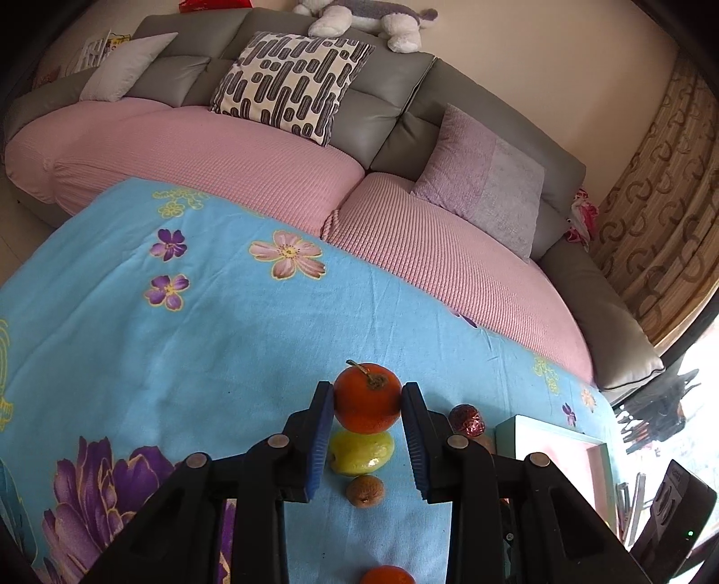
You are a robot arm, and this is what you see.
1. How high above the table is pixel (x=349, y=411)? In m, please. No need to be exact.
0.09
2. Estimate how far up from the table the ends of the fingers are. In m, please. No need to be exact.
0.09
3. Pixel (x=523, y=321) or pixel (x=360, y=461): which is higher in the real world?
pixel (x=360, y=461)
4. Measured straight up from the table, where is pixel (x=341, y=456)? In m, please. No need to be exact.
0.02
